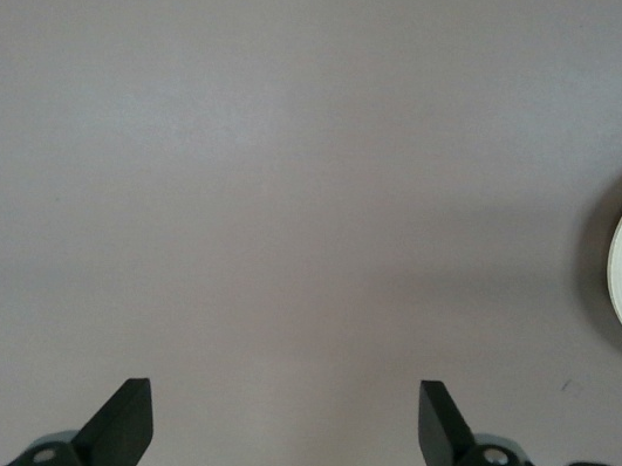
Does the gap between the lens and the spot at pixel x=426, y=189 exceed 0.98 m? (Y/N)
N.
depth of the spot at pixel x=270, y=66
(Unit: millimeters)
Close to 576 mm.
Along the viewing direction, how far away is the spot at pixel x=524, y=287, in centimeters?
60.3 cm.
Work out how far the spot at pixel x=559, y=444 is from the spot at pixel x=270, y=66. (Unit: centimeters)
65.5 cm
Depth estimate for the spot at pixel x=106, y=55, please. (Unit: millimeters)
About 588 mm from the camera.
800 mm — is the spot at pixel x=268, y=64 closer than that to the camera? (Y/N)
Y.
